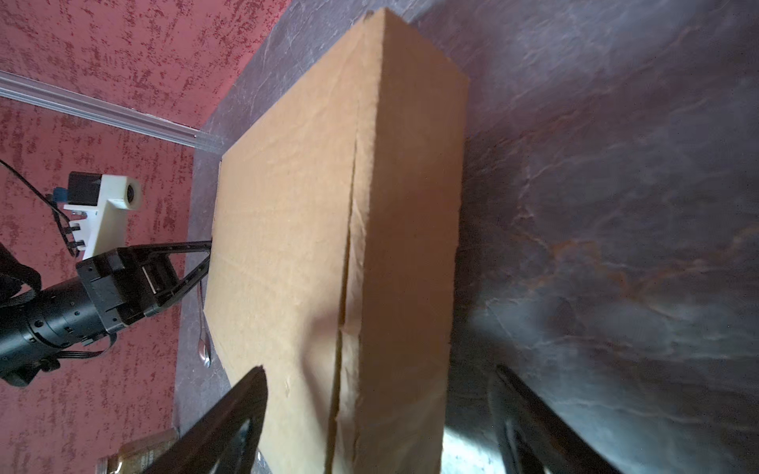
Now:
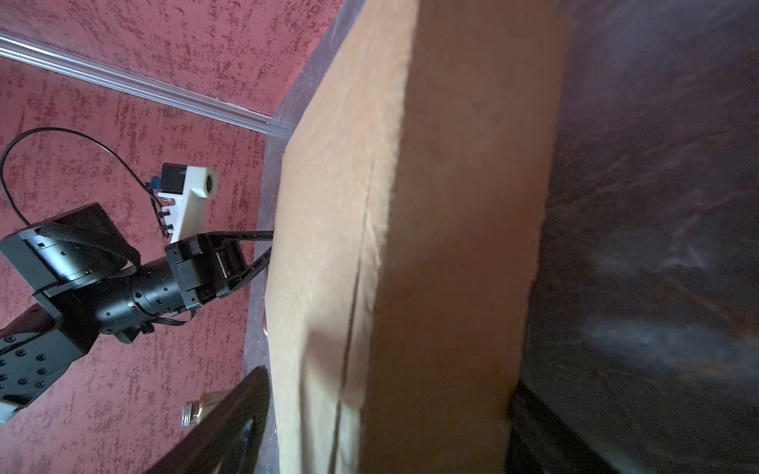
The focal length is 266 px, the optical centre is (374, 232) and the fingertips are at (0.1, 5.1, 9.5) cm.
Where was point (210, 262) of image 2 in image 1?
[135, 277]
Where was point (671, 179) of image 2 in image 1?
[513, 162]
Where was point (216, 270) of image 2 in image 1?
[143, 286]
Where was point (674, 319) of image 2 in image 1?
[522, 254]
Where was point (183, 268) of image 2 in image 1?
[101, 285]
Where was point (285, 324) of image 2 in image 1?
[252, 318]
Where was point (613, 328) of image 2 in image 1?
[491, 269]
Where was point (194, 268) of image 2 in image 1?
[115, 285]
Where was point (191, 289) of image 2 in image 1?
[111, 308]
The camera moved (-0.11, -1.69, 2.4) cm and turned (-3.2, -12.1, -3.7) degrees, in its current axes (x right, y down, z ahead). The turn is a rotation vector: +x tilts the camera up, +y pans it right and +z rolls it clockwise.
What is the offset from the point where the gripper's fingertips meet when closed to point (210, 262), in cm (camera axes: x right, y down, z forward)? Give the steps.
Match in image 1: (135, 277)
Lens distortion: small
Without the rotation = (135, 277) rotated by (3.2, 12.1, 3.7) degrees = (221, 245)
Parallax in y = 245 - 262 = -17 px
Pixels from centre = 245 - 232 = 13 px
Depth = (focal length × move down - pixels from centre × move ahead) / parallax = (266 × (-1.69) - 13 × 2.4) / (-17) = (-449.54 - 31.2) / (-17) = -480.74 / (-17) = 28.3 cm
Right of the camera ≈ -17.5 cm
Down from the camera ≈ 3.0 cm
Offset = (right, down, depth) - fingertips = (-17.5, 3.0, 28.3) - (0.1, 5.1, 9.5) = (-17.6, -2.1, 18.8) cm
Would the fingertips close on that exact spot? no
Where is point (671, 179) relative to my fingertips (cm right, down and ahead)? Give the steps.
Match in image 1: (513, 162)
Lens distortion: small
Without the rotation = (513, 162) rotated by (3.2, 12.1, 3.7) degrees = (604, 146)
Parallax in x = 604 - 671 = -67 px
Pixels from centre = 604 - 374 = 230 px
Depth = (focal length × move right - pixels from centre × move ahead) / parallax = (266 × (-0.11) - 230 × 2.4) / (-67) = (-29.26 - 552) / (-67) = -581.26 / (-67) = 8.7 cm
Right of the camera = (x - centre x) × depth / focal length = (671 - 374) × 8.7 / 266 = 9.7 cm
Down from the camera = (y - centre y) × depth / focal length = (179 - 232) × 8.7 / 266 = -1.7 cm
Offset = (right, down, depth) - fingertips = (9.7, -1.7, 8.7) - (0.1, 5.1, 9.5) = (9.6, -6.8, -0.8) cm
Would the fingertips close on that exact spot? no
